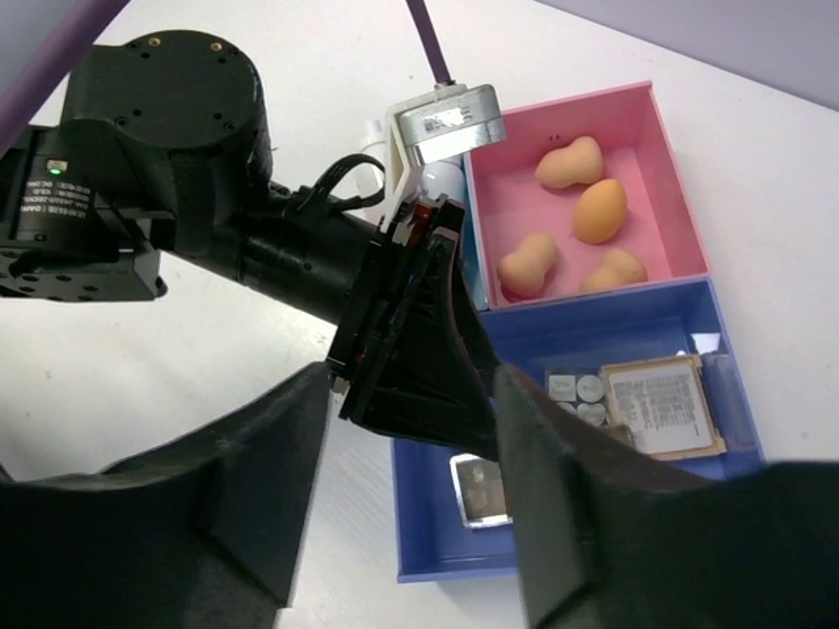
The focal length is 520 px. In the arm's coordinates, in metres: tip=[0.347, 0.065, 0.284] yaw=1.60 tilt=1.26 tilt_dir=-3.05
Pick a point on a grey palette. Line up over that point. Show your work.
Grey palette: at (479, 489)
Where the gripper would land: (461, 433)
Gap right in the image: about -0.008 m, after correcting for the viewing angle (in raw pixels, the point is right of the landing spot)
Gap up in the image: about -0.018 m
Image right, in the arm's axes = (cos(yaw), sin(yaw)) = (cos(1.60), sin(1.60)) = (-0.029, 1.000)
Image up, in the arm's axes = (-sin(yaw), cos(yaw)) = (-1.000, -0.029)
Move = gap right * image right + gap up * image up = -0.008 * (-0.029, 1.000) + (-0.018) * (-1.000, -0.029) = (0.018, -0.007) m
Goal = tip + move = (0.347, 0.065) + (0.018, -0.007) = (0.365, 0.058) m
Distance to move = sqrt(0.018^2 + (-0.007)^2) = 0.019 m
Lined up already (within 0.02 m)? 0.019 < 0.02, so yes
